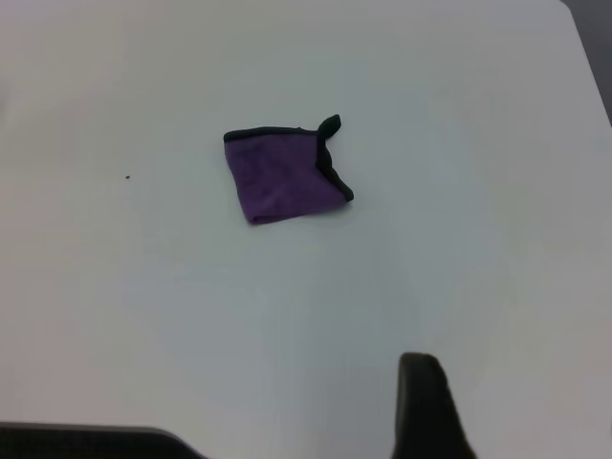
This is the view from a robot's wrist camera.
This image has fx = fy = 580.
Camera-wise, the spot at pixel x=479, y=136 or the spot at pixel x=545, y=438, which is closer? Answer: spot at pixel x=545, y=438
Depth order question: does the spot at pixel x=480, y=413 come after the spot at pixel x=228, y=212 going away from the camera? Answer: nope
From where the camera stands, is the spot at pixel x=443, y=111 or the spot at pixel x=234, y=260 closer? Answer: spot at pixel x=234, y=260
